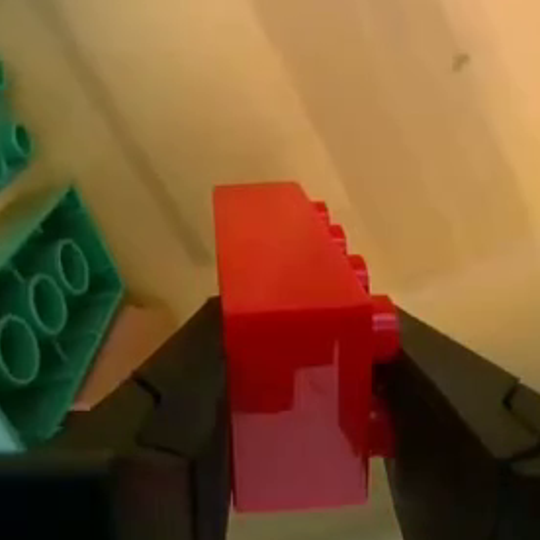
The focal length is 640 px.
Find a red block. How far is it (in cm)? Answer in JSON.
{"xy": [290, 343], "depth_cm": 8.2}
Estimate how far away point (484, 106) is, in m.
0.144
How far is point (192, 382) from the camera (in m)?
0.074
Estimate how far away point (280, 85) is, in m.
0.144
